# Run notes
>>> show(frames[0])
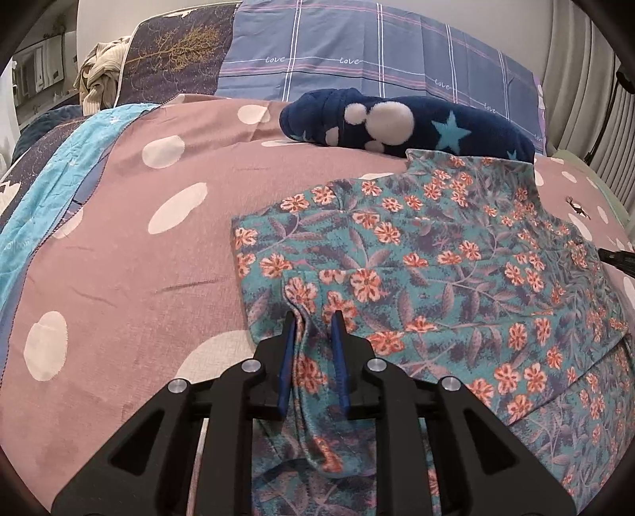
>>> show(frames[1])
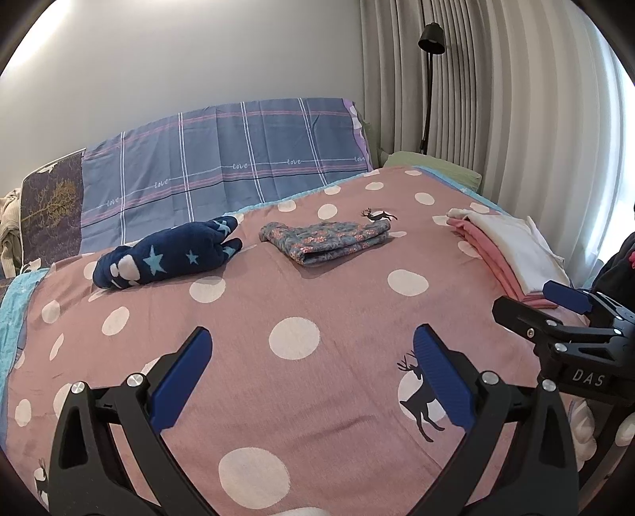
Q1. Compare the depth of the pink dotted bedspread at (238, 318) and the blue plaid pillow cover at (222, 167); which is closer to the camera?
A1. The pink dotted bedspread

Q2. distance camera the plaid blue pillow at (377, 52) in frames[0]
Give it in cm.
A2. 60.5 cm

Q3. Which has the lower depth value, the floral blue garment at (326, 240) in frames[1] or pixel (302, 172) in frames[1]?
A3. The floral blue garment at (326, 240) in frames[1]

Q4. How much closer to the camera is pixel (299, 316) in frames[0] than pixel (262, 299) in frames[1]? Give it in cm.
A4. 26.2 cm

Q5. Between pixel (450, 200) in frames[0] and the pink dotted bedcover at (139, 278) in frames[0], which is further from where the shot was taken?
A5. Pixel (450, 200) in frames[0]

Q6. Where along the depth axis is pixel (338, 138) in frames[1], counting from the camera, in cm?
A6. 116.8 cm

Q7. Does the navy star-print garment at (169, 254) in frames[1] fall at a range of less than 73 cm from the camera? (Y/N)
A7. Y

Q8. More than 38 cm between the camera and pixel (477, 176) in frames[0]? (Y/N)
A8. N

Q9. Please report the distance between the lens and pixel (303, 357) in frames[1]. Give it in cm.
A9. 28.1 cm

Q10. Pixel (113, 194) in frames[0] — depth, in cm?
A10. 22.8 cm

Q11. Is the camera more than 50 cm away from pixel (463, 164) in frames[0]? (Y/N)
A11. N

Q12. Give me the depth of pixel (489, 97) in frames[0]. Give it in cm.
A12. 65.0 cm

